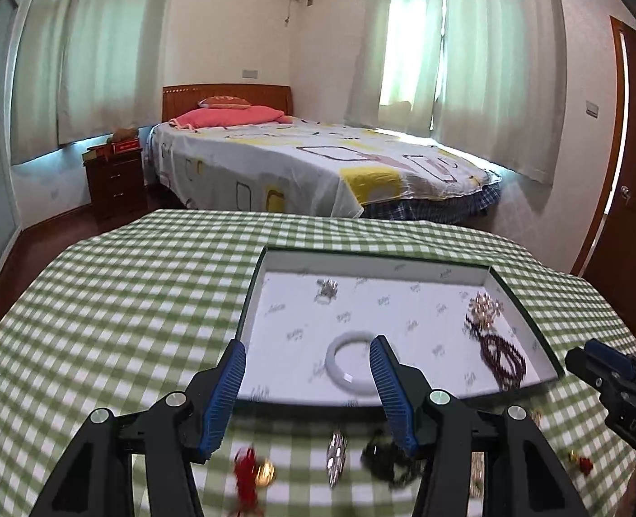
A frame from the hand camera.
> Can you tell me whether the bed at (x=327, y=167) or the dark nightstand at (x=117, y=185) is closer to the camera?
the bed
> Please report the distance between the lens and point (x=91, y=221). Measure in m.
1.575 meters
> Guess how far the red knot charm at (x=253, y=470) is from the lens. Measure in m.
0.140 meters
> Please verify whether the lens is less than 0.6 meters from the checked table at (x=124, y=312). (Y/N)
Y
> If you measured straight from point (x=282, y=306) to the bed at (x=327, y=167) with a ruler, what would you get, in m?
0.423 meters
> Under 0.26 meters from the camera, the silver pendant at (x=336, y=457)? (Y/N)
Y
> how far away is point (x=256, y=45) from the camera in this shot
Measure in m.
2.120 meters
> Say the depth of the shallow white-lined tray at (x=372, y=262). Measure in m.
0.354 meters
